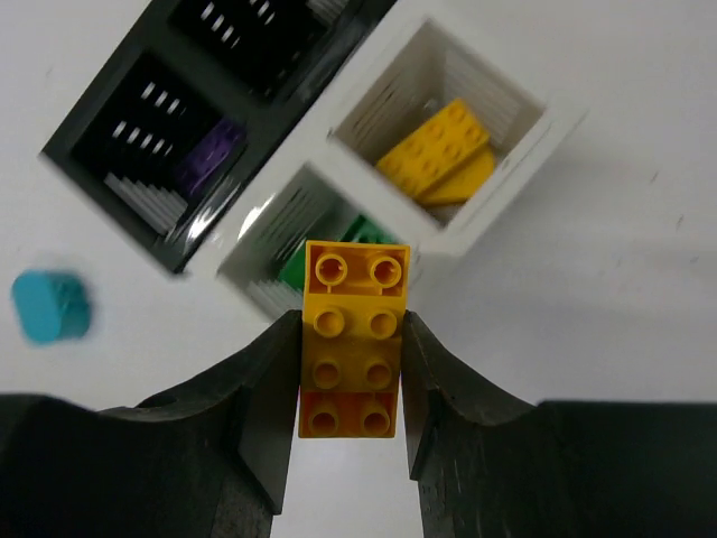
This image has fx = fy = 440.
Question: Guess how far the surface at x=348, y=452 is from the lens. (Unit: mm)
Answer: It's about 349 mm away.

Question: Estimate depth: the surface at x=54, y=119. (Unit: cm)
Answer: The camera is 38.6 cm from the surface at x=54, y=119.

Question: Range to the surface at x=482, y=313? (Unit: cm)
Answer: The surface at x=482, y=313 sits about 33.4 cm away.

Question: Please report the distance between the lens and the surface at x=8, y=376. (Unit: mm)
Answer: I'd say 392 mm.

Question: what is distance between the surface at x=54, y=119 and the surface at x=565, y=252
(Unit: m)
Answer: It's about 0.446 m.

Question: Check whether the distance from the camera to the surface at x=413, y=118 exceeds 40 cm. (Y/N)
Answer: N

